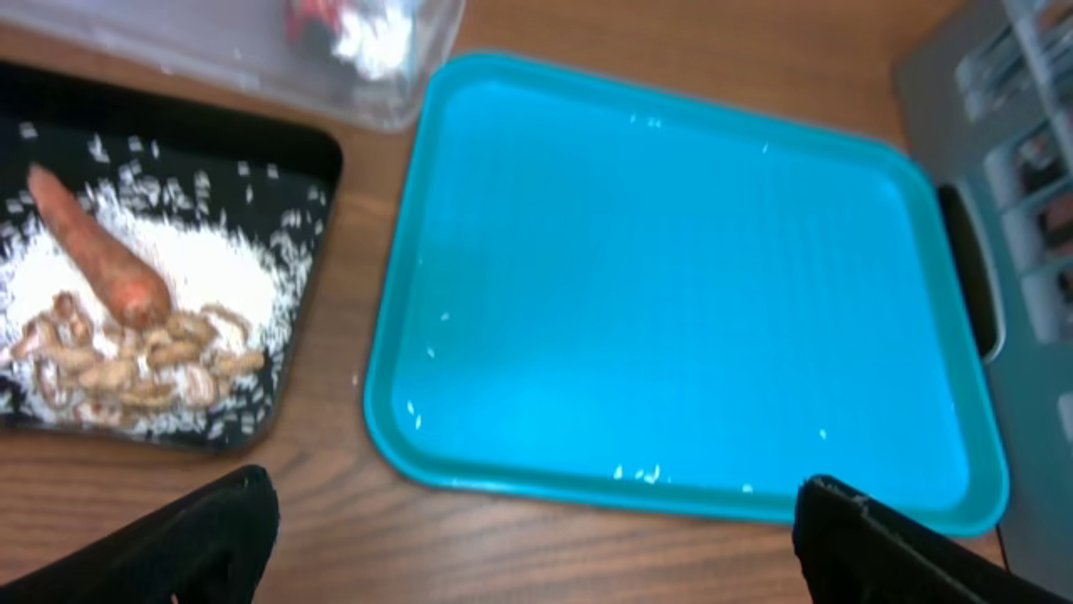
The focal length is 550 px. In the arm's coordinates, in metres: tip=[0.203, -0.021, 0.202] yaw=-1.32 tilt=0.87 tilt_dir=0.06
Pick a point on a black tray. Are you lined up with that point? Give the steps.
Black tray: pixel (195, 136)
Where the gripper would land, going straight down: (444, 516)
Gap right in the image ≈ -0.164 m
Gap up in the image ≈ 0.207 m
Image right, in the arm's axes = (cos(yaw), sin(yaw)) = (cos(-1.32), sin(-1.32)) = (0.248, -0.969)
Image up, in the arm's axes = (-sin(yaw), cos(yaw)) = (0.969, 0.248)
Move = gap right × image right + gap up × image up = -0.164 × (0.248, -0.969) + 0.207 × (0.969, 0.248) = (0.160, 0.210) m
Target = tip + move = (0.203, -0.021) + (0.160, 0.210) = (0.363, 0.189) m
Length of the move = √(0.160² + 0.210²) = 0.264 m
Lined up (within 0.02 m)? 0.264 ≥ 0.02, so no
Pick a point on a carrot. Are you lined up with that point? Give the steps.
Carrot: pixel (128, 286)
Where the gripper would land, going straight down: (444, 516)
Gap right in the image ≈ -0.165 m
Gap up in the image ≈ 0.102 m
Image right, in the arm's axes = (cos(yaw), sin(yaw)) = (cos(-1.32), sin(-1.32)) = (0.248, -0.969)
Image up, in the arm's axes = (-sin(yaw), cos(yaw)) = (0.969, 0.248)
Move = gap right × image right + gap up × image up = -0.165 × (0.248, -0.969) + 0.102 × (0.969, 0.248) = (0.058, 0.185) m
Target = tip + move = (0.203, -0.021) + (0.058, 0.185) = (0.261, 0.164) m
Length of the move = √(0.058² + 0.185²) = 0.194 m
Lined up (within 0.02 m)? 0.194 ≥ 0.02, so no
